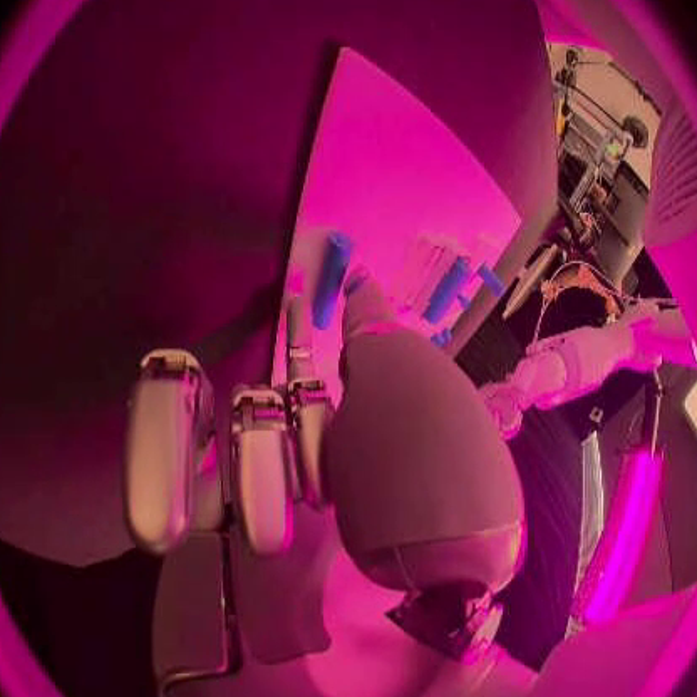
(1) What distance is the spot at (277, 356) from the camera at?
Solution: 0.16m.
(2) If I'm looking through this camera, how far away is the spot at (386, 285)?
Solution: 0.18m.
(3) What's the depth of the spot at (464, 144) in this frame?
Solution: 0.13m.
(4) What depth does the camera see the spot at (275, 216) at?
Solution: 0.10m.
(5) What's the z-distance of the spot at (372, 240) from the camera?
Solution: 0.14m.
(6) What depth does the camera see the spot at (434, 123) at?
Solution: 0.10m.
